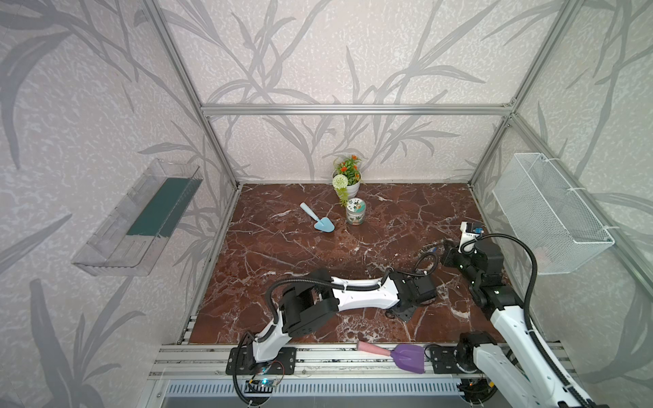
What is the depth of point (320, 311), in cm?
46.6
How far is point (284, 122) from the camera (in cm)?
103.6
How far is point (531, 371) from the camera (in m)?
0.460
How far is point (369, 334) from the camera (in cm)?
80.4
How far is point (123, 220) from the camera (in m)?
0.654
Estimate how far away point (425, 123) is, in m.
1.056
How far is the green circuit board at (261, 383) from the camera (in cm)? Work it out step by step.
True span ~ 9.0 cm
Opposite edges: (245, 383), (277, 383)
Apparent span = 277 - 245 = 32 px
Focal length ~ 250 px
Distance = focal length * true span / apparent span = 250 * 9.0 / 32 = 70.3 cm
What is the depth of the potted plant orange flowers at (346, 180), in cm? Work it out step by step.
True span ~ 19.0 cm
Opposite edges: (346, 158), (346, 202)
Apparent span = 202 - 158 = 44 px
Distance = focal length * true span / apparent span = 250 * 19.0 / 44 = 108.0 cm
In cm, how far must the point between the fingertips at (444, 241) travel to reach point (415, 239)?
22.2
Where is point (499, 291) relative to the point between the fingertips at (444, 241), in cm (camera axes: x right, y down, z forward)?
2.7, 8.0, -24.5
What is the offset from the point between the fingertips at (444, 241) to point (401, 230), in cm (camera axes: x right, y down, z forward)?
-8.5, -0.9, 24.8
